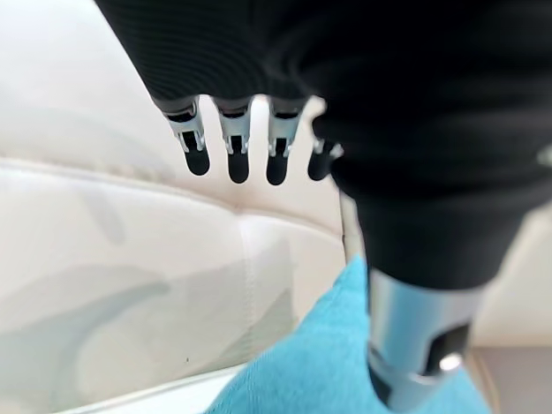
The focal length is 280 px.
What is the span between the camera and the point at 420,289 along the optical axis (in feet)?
0.207

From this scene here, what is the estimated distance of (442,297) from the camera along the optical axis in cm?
6.2

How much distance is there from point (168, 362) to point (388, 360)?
192 mm

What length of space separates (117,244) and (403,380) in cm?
20.2

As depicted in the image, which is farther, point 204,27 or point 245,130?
point 245,130

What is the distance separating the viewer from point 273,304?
300 mm

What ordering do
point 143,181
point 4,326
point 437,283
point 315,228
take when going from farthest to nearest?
point 315,228 → point 143,181 → point 4,326 → point 437,283

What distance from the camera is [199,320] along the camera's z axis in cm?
23.7

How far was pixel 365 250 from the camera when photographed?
7.3 cm

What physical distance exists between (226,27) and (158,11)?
15 mm

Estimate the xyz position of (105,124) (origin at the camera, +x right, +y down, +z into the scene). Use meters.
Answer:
(-0.130, -0.063, 0.219)

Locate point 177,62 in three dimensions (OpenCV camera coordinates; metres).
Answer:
(-0.028, -0.040, 0.081)

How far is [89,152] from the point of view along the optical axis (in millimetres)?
208

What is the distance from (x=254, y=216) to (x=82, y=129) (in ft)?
0.563

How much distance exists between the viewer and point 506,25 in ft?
0.138

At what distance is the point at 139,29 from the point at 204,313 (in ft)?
0.729

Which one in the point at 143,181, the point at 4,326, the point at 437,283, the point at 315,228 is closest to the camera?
the point at 437,283

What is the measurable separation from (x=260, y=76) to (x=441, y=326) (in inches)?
3.23

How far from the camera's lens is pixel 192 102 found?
0.127 meters

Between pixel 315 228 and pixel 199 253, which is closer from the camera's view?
pixel 199 253

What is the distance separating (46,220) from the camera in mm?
180

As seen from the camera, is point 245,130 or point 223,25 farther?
point 245,130

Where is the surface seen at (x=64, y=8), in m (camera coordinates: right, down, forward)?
(-0.156, -0.146, 0.212)
